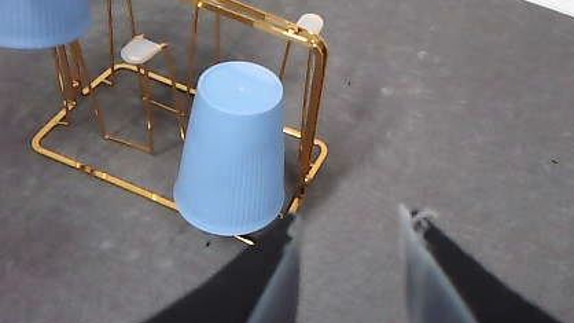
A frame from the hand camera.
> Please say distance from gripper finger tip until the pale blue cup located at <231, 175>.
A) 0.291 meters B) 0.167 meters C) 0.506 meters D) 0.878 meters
A
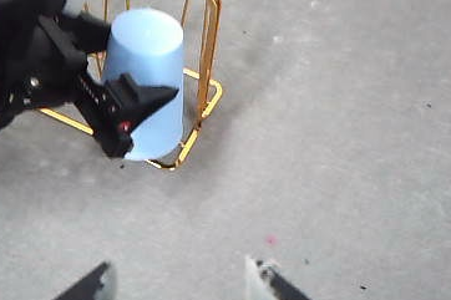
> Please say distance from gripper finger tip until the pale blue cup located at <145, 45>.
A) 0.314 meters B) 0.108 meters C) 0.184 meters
A
